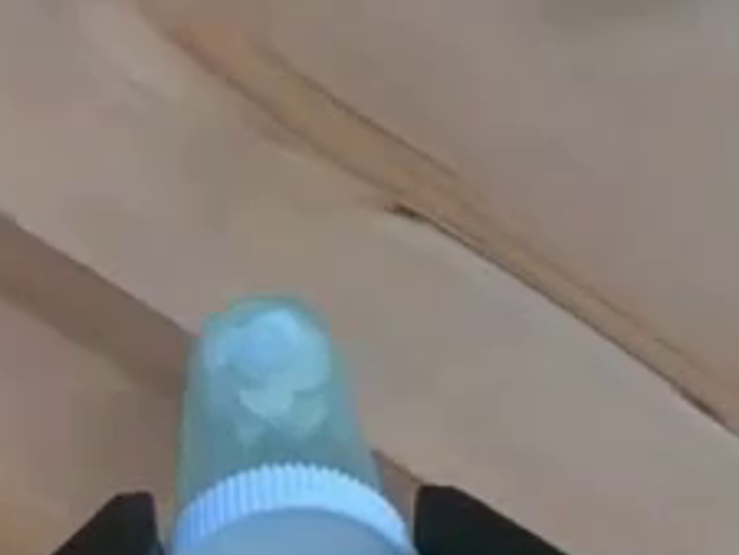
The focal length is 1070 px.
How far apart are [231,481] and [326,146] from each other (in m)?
0.075

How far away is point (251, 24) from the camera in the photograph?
15.4 centimetres

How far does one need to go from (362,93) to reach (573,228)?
3.8cm

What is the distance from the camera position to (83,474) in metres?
0.176

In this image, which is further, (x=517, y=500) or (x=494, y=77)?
(x=517, y=500)

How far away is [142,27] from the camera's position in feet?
0.503

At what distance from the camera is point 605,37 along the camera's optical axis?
159 millimetres

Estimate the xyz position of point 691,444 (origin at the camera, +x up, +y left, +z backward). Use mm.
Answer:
(-27, -51, -180)

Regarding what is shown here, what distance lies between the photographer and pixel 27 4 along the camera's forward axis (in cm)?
15.1

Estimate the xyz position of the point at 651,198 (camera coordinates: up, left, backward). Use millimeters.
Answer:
(11, -41, -167)

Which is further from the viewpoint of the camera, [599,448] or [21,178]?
[599,448]

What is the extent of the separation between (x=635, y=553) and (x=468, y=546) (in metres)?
0.105

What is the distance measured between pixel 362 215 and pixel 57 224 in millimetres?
47

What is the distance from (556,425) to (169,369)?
0.208 feet

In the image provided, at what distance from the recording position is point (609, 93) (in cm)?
16.1

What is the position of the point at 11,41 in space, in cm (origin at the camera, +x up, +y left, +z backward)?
(3.5, 5.3, -15.2)

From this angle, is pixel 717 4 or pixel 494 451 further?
pixel 494 451

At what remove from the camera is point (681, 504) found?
18.4 centimetres

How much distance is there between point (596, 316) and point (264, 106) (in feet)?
0.200

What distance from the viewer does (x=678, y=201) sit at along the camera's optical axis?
0.167 metres

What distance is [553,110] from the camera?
0.161 m
